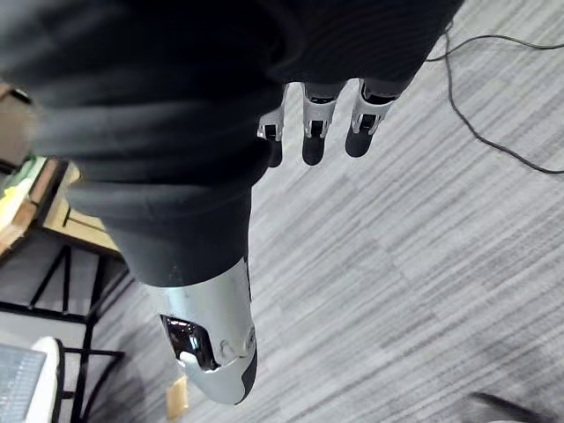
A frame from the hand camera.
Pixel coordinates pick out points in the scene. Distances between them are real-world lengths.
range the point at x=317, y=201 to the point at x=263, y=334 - 0.47 meters
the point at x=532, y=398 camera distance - 0.42 meters
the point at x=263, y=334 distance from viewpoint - 0.84 meters
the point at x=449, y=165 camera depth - 0.67 meters
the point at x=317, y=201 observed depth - 0.92 meters
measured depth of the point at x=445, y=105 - 0.75 meters
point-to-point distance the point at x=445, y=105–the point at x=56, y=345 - 1.54 meters
